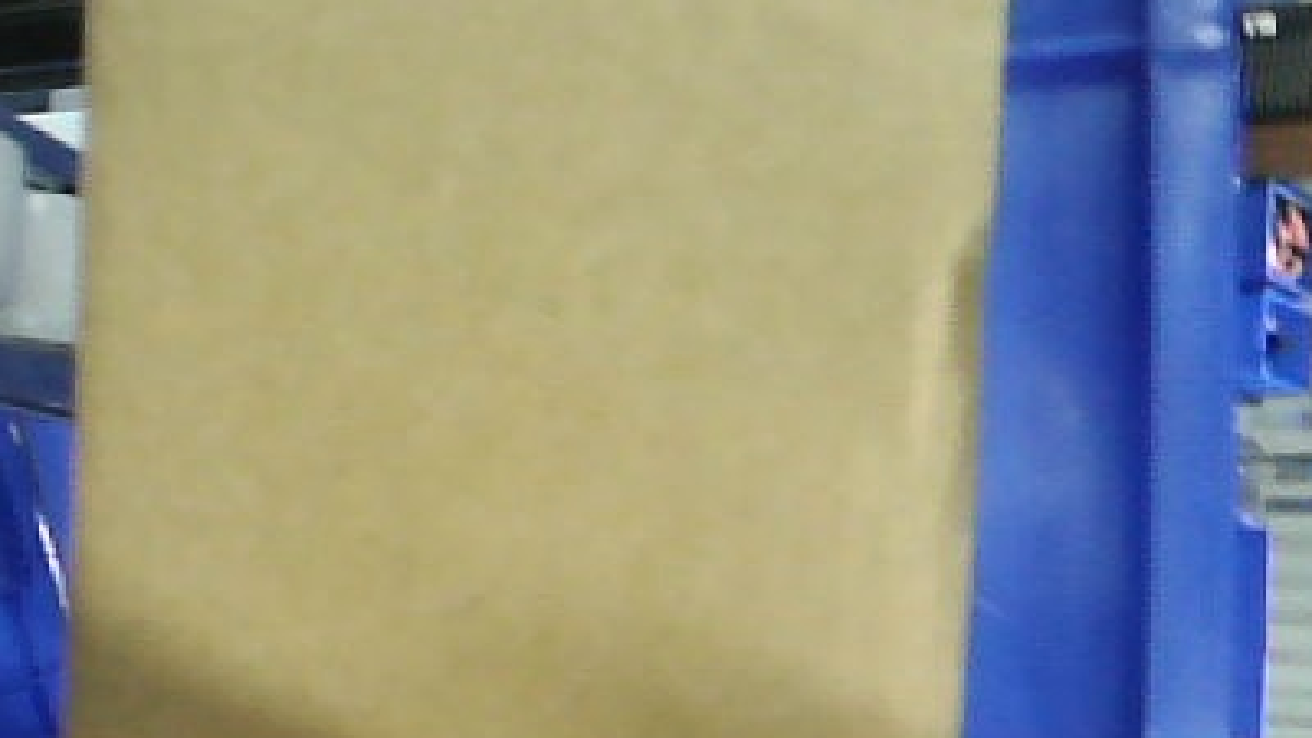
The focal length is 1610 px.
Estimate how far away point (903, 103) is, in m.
0.085
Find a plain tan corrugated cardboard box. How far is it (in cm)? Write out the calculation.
Location: (510, 621)
Endpoints: (77, 599), (962, 632)
Size in the image = sqrt((962 - 77)**2 + (632 - 599)**2) = 886 px
Physical size ~ 4.7 cm
Distance = focal length * physical size / size in the image = 1610 * 4.7 / 886 = 8.5 cm
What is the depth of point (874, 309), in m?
0.084
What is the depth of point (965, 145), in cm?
8.5
